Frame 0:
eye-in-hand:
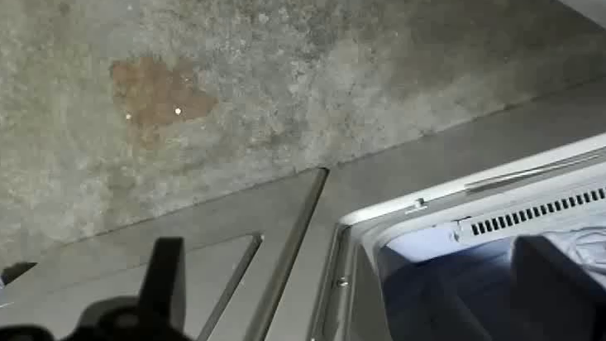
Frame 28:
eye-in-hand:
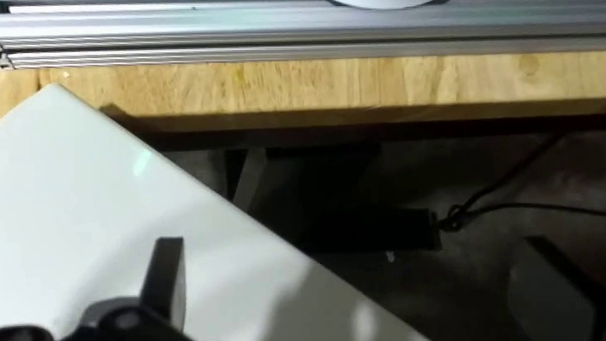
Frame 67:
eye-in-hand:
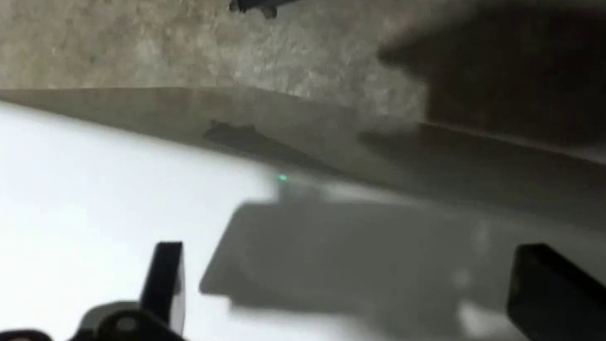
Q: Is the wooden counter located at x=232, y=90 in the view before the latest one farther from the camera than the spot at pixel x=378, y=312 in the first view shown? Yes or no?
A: No.
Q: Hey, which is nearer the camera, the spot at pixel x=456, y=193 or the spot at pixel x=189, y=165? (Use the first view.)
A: The spot at pixel x=456, y=193.
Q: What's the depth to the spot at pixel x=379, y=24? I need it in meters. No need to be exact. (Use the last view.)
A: 1.0 m.
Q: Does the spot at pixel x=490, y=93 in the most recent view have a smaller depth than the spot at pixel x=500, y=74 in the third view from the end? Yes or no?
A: Yes.
